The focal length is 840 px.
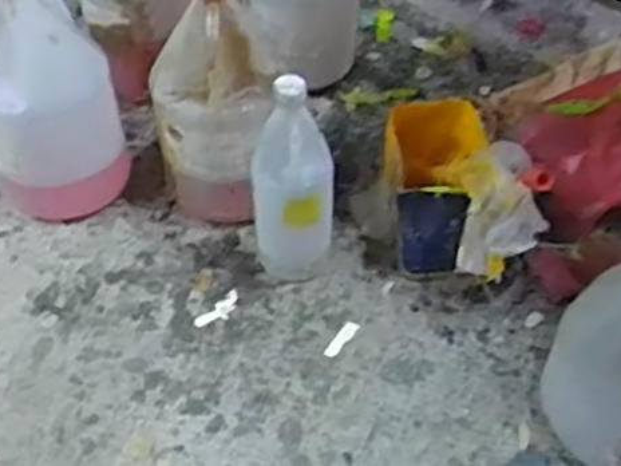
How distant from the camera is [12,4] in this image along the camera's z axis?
85.8cm

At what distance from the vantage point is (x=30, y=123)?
91.3cm

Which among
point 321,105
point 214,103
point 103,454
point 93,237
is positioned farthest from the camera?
point 321,105

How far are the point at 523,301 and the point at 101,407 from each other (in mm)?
461

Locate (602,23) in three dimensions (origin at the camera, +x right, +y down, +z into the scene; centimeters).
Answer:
(45.3, -32.5, 128.1)

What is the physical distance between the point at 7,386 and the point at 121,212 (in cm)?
25.7

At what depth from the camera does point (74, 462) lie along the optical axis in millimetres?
803

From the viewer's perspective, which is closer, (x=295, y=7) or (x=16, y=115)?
(x=16, y=115)

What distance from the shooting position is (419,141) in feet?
3.303

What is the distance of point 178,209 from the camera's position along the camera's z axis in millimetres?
1021

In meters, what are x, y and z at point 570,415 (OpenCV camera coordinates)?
(0.246, 0.173, 0.783)

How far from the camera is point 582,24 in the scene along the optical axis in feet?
4.231

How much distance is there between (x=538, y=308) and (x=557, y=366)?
11.9cm

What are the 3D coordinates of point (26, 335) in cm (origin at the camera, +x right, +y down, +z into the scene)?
(-30.3, 10.9, 90.2)

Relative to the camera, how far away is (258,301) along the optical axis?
3.050ft

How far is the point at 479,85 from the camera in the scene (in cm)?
118.3

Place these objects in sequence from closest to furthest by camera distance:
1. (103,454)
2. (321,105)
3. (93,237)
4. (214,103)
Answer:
(103,454) < (214,103) < (93,237) < (321,105)

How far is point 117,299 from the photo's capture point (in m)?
0.937

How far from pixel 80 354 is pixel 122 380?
0.059 m

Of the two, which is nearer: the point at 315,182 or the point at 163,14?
the point at 315,182

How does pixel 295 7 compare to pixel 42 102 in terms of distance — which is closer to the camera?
pixel 42 102

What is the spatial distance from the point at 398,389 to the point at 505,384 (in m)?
0.110

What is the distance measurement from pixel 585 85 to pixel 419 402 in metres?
0.489
